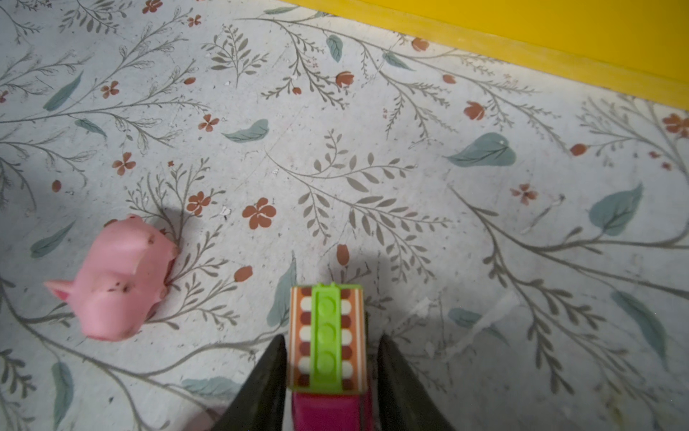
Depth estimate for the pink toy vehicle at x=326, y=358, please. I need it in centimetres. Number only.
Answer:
7.3
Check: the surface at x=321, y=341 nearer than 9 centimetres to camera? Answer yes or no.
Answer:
yes
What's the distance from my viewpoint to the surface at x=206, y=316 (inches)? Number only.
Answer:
4.4
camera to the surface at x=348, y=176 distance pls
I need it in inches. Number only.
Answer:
5.1
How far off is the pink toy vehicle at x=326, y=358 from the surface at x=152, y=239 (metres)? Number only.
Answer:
0.088
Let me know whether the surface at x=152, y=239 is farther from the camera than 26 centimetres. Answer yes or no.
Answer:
no
